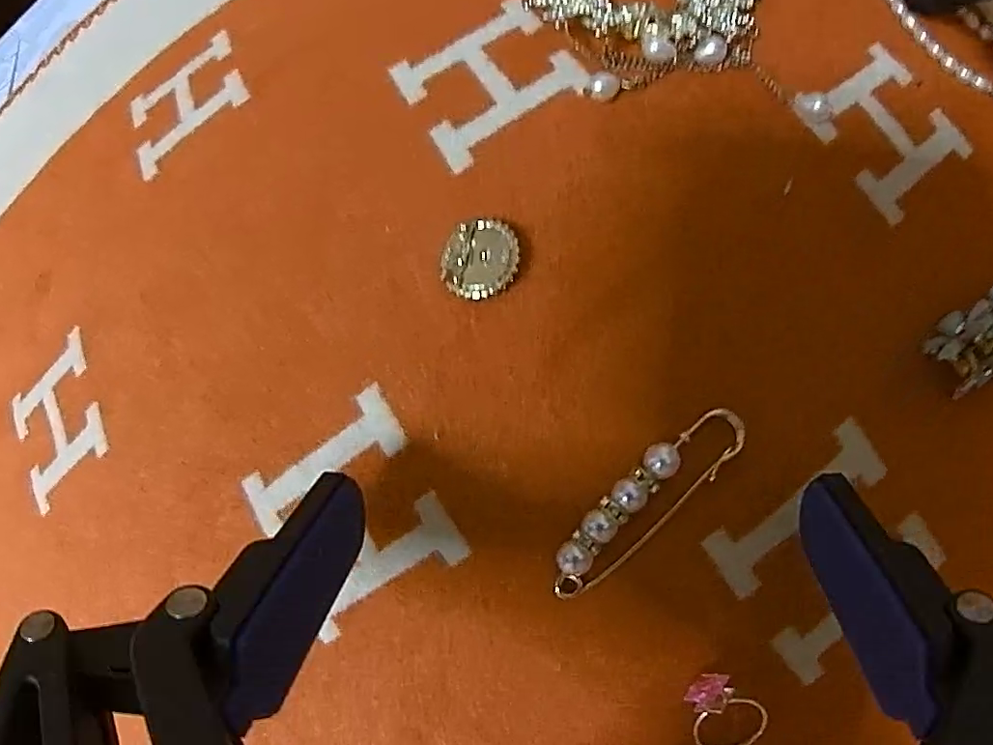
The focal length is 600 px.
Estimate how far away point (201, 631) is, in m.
0.064
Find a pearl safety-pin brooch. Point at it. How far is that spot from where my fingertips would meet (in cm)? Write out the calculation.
Where the fingertips would meet: pixel (574, 476), depth ≈ 13.1 cm
Pearl safety-pin brooch: pixel (603, 523), depth ≈ 11.9 cm
Ahead = object depth − fingertip depth = 11.9 − 13.1 = -1.2 cm
Right of the fingertips ≈ 0.6 cm
Down from the fingertips ≈ 0.7 cm
Straight-line distance = √(ahead² + right² + down²) = √((-1.2)² + 0.6² + 0.7²) = 1.5 cm
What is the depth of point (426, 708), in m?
0.112
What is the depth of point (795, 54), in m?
0.152
